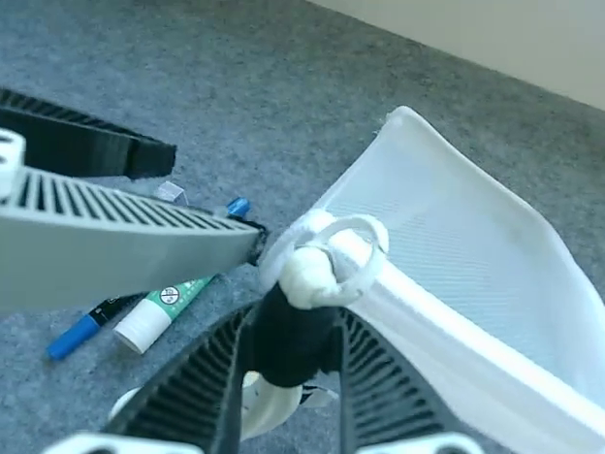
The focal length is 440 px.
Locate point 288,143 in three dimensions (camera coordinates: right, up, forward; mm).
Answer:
(-11, 67, 351)

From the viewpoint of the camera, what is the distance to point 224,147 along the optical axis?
0.345 meters

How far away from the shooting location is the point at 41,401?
21.6cm

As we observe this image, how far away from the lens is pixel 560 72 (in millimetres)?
398

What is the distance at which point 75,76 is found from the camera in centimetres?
40.6

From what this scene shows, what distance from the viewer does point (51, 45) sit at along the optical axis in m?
0.442

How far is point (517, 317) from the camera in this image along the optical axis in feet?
0.817

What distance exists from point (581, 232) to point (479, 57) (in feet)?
0.730

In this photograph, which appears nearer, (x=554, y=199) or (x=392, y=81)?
(x=554, y=199)

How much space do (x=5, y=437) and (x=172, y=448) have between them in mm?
187

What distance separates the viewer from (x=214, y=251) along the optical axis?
0.410ft

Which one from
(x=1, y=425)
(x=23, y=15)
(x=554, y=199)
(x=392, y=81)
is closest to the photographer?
(x=1, y=425)

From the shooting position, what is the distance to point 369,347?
0.341 ft

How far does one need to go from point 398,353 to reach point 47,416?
0.627 feet

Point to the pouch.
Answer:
(461, 259)

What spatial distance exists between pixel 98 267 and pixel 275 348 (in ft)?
0.153

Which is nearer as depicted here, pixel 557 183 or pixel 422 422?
pixel 422 422

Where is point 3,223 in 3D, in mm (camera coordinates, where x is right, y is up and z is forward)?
(-53, 1, 80)
